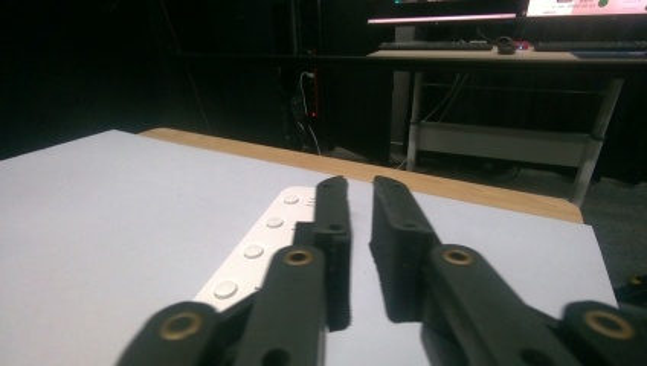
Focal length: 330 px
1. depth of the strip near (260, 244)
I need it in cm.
26.7 centimeters
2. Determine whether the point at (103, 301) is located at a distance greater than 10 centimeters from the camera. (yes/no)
Yes
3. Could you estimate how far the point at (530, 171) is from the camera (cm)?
208.3 centimeters
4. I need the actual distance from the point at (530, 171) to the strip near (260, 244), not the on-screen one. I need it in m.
2.271 meters
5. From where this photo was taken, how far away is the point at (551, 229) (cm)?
33.3 centimeters
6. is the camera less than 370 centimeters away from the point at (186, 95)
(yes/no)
Yes
